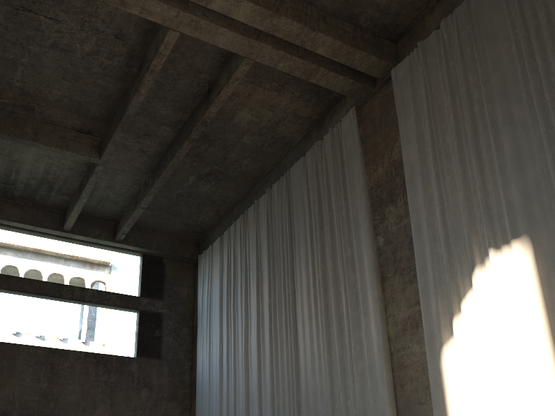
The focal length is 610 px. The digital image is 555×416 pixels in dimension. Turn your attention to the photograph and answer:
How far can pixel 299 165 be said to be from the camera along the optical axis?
13.8 meters

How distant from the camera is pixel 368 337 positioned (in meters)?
10.2

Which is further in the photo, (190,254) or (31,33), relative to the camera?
(190,254)

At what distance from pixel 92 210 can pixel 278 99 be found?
6.70 m

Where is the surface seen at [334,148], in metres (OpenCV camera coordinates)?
(1.14, -1.18, 12.59)

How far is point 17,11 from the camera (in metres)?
11.0

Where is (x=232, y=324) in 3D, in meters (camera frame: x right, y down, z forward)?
(-1.13, 2.90, 14.99)

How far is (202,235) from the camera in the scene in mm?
18328

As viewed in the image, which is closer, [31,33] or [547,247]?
[547,247]

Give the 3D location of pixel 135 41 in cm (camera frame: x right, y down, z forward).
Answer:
(-260, -301, 1163)

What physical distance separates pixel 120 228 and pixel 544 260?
1208 cm

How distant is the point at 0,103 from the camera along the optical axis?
1296cm

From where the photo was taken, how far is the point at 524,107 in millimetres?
8509

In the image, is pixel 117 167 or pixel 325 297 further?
pixel 117 167

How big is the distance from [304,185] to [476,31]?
490 cm

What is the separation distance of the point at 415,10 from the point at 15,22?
6.98 m

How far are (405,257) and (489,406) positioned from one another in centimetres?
302

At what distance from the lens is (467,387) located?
805 cm

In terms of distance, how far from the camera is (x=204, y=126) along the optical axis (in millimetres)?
12956

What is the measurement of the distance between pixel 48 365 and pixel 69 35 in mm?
8167

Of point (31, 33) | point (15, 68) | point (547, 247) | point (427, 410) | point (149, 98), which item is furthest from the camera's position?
point (149, 98)

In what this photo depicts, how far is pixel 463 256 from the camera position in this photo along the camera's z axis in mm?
8817

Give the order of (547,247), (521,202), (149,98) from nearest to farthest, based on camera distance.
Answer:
(547,247)
(521,202)
(149,98)
